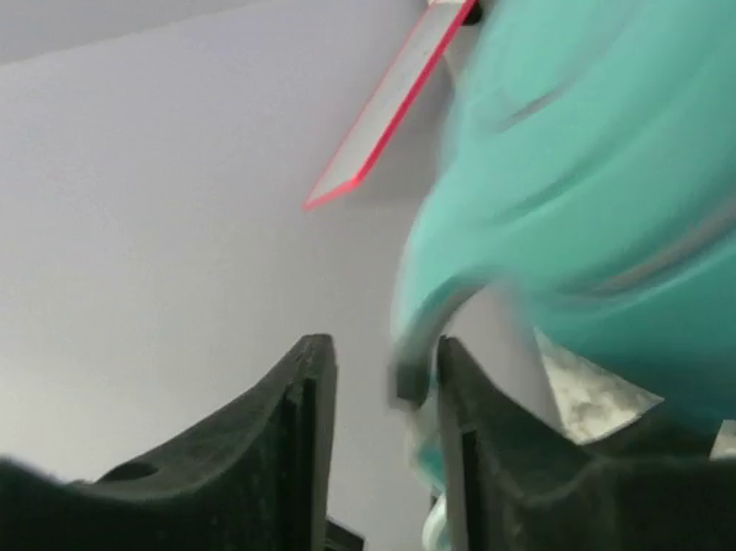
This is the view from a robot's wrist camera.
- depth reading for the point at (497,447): 81 mm
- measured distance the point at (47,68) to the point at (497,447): 954 mm
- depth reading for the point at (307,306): 871 mm
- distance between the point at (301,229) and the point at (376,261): 113 mm
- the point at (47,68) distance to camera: 868 mm
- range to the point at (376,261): 886 mm
